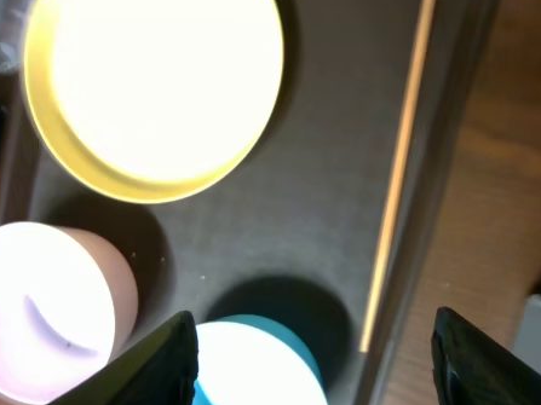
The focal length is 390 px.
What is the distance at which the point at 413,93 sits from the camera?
9.31 inches

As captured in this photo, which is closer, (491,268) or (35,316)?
(491,268)

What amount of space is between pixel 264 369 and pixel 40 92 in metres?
0.249

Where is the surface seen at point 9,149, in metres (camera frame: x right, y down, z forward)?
(-0.194, -0.040, 0.311)

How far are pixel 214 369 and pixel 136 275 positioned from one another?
0.088 m

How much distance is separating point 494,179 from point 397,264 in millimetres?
80

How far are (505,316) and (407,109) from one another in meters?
0.146

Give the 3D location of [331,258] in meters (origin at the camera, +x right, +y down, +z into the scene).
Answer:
(0.041, 0.037, 0.258)

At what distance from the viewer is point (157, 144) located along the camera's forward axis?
281 mm

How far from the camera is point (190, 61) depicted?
27.1 centimetres

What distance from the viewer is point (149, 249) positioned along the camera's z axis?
11.43 inches

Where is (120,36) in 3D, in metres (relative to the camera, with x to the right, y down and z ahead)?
(-0.103, -0.115, 0.281)

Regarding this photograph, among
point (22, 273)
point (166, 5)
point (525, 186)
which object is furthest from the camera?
point (22, 273)

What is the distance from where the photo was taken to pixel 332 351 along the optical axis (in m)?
0.263

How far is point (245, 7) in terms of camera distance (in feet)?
0.835

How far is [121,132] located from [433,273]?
0.769ft

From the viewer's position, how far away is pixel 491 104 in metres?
0.230

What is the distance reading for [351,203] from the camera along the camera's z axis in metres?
0.252

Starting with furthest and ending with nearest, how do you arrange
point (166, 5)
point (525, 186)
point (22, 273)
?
1. point (22, 273)
2. point (166, 5)
3. point (525, 186)

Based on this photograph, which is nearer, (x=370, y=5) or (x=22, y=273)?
(x=370, y=5)

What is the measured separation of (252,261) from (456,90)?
0.566ft

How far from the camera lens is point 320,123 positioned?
0.832 ft

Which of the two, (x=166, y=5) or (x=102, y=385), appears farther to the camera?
(x=166, y=5)
